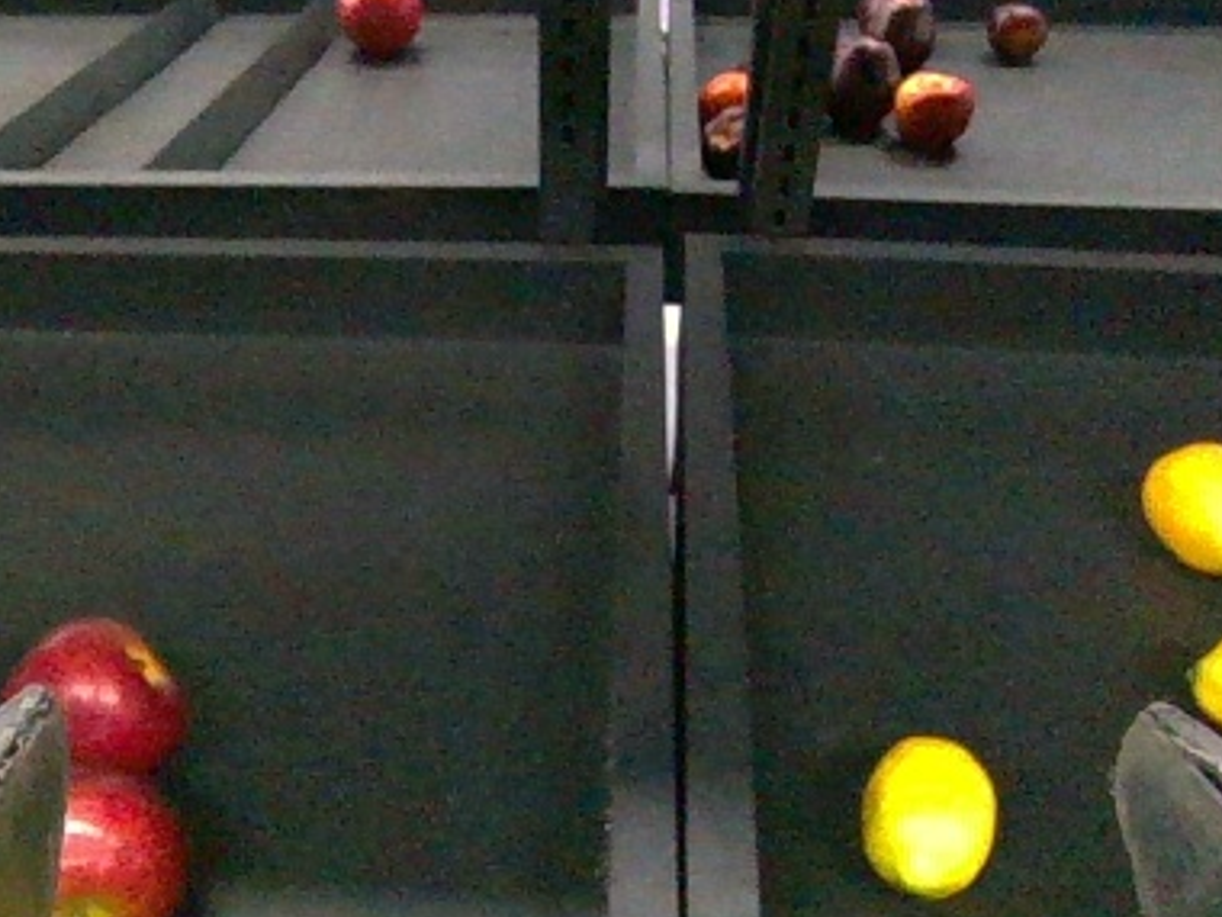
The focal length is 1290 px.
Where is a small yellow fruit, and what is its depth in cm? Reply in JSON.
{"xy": [930, 809], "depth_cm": 54.0}
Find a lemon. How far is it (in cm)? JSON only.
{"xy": [1217, 506], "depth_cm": 70.1}
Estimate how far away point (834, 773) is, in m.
0.60
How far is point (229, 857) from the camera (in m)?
0.57
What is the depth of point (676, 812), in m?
0.53
